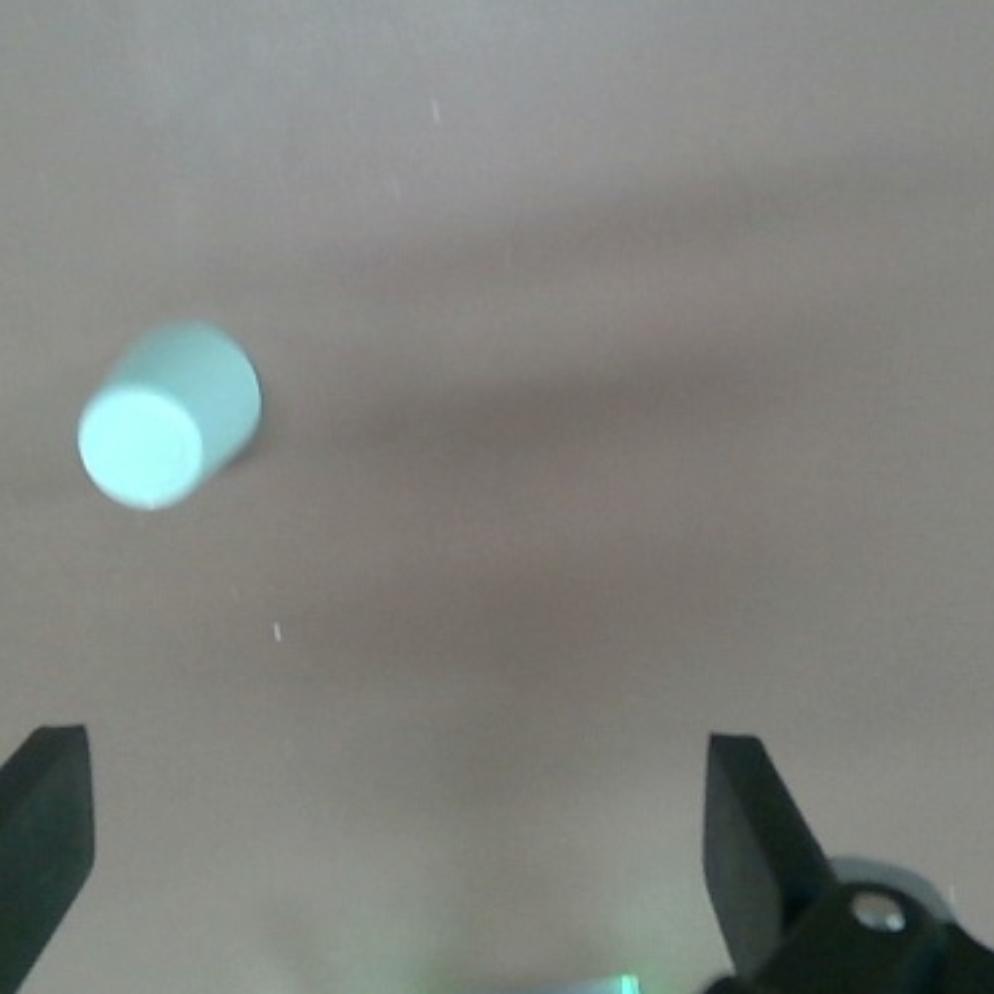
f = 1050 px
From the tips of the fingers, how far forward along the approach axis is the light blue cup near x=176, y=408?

11.9 inches

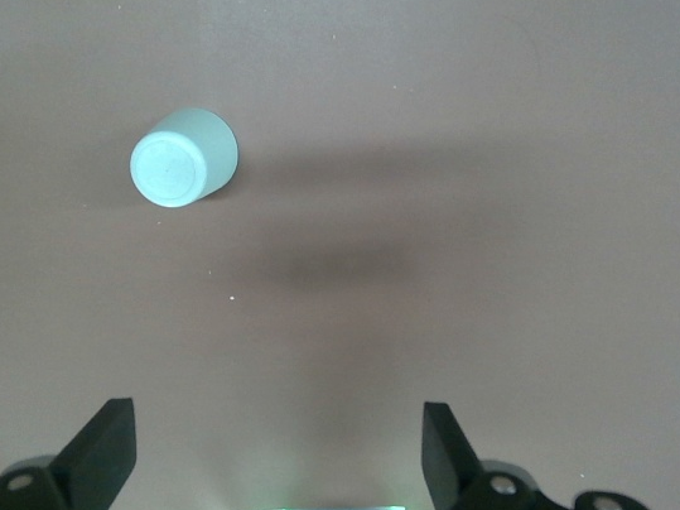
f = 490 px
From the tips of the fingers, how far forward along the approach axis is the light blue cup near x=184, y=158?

7.8 inches

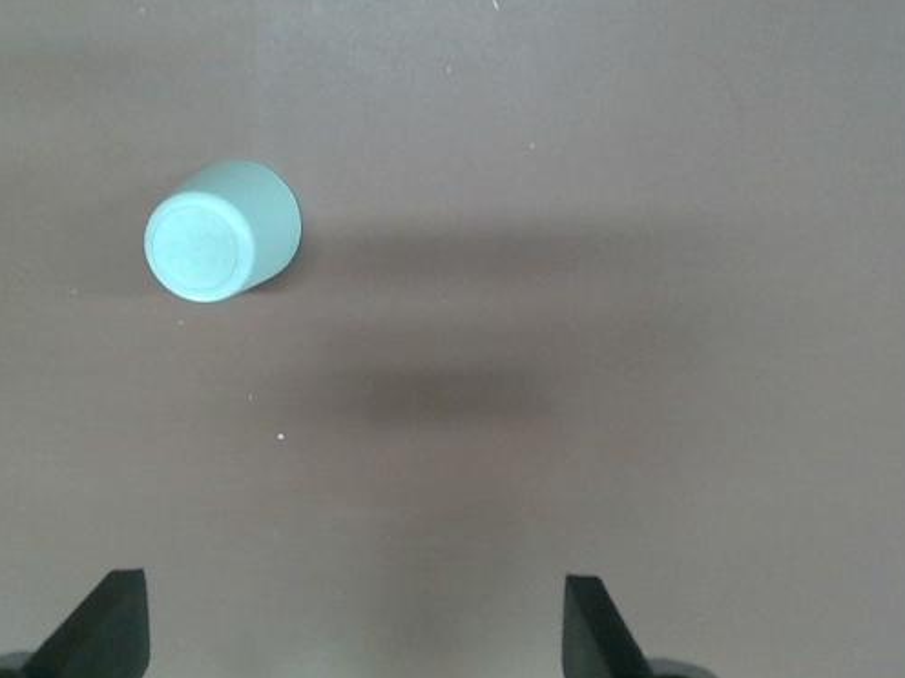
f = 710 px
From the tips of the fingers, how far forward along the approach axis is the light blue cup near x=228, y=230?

7.7 inches

